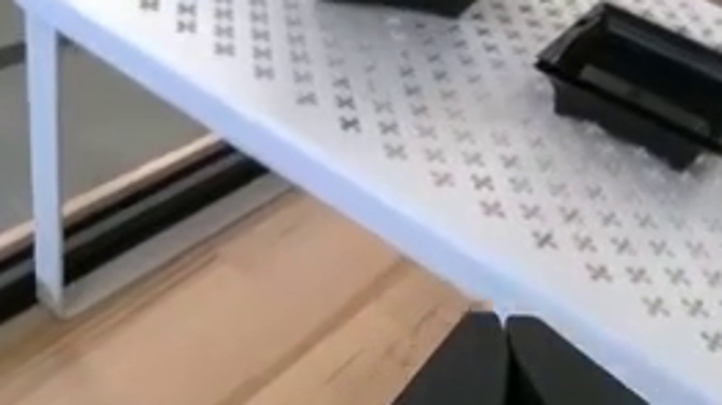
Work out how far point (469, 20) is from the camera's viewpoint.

12.4 inches

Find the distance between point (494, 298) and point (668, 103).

4.1 inches

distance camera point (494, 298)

8.5 inches

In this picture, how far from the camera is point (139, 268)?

15.9 inches

